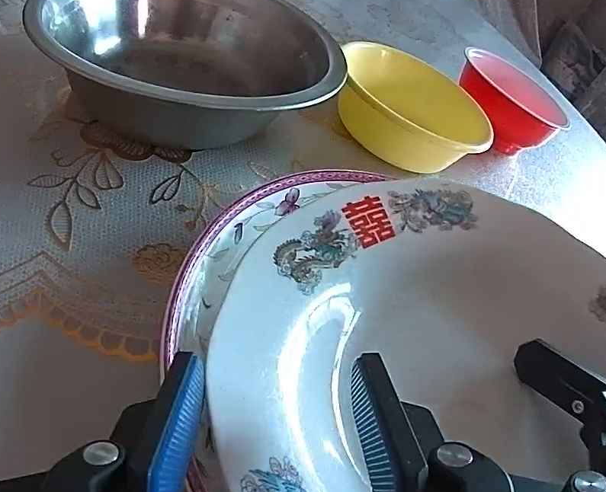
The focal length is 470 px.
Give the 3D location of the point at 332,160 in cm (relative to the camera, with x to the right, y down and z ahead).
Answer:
(1.8, -5.0, 27.1)

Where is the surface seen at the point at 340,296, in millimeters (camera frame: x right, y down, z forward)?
(14, 19, 175)

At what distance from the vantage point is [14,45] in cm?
23.8

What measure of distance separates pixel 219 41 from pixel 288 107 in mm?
112

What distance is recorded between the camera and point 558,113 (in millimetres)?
373

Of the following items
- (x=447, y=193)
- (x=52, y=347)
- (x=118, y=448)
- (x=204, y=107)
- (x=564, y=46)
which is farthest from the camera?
(x=564, y=46)

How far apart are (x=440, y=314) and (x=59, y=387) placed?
15.0cm

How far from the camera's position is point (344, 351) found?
0.171 m

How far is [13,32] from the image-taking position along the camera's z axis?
24.6cm

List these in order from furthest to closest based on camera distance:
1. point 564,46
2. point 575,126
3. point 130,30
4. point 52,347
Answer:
point 564,46
point 575,126
point 130,30
point 52,347

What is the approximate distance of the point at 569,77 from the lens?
216.8 centimetres

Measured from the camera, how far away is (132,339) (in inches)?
6.19

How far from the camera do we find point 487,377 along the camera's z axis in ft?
0.603

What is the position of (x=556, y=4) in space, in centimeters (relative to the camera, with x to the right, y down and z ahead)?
(147.6, -137.3, 215.3)

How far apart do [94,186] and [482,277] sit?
6.97 inches

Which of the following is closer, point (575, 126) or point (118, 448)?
point (118, 448)

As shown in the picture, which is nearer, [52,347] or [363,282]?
[52,347]

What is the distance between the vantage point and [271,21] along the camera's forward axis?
0.883 feet

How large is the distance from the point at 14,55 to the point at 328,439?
0.274 metres

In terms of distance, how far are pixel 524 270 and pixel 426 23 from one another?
18.82 inches

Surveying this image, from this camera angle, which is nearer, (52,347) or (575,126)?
(52,347)

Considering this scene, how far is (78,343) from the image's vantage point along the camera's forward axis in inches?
5.81

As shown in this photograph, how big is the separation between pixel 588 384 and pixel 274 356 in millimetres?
117
